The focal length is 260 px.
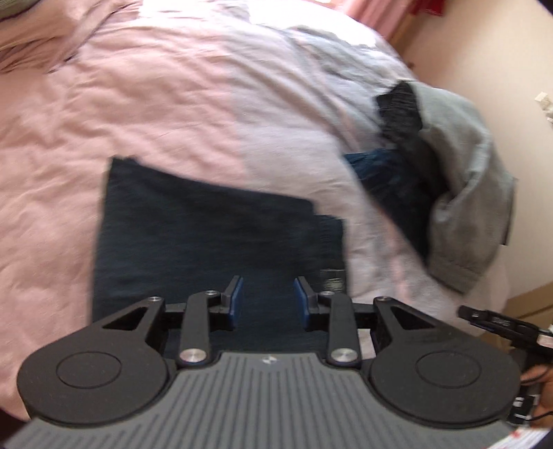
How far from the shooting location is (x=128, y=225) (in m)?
0.27

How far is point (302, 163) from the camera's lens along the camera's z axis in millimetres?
419

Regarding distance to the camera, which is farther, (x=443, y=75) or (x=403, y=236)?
(x=443, y=75)

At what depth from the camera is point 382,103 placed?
1.801ft

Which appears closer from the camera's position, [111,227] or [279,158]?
[111,227]

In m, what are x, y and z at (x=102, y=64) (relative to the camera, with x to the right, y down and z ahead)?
(-0.381, -0.354, 0.406)

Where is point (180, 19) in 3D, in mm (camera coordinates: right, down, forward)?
(-275, -614, 566)

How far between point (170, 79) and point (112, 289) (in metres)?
0.41

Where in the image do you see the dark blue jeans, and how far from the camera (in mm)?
[207,225], 294 mm

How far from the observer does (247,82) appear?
49.7cm

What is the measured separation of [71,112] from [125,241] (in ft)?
1.06

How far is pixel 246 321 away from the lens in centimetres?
27.4

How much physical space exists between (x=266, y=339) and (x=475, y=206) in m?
0.41

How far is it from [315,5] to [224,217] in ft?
4.19

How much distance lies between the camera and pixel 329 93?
57.0cm

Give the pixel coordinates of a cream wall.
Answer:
(501, 69)

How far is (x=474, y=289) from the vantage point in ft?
1.36

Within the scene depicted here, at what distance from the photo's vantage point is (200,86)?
456mm

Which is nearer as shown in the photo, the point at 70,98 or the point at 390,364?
the point at 390,364

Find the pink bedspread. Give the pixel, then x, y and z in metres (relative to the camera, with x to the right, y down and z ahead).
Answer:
[121,104], at (-0.277, -0.218, 0.383)
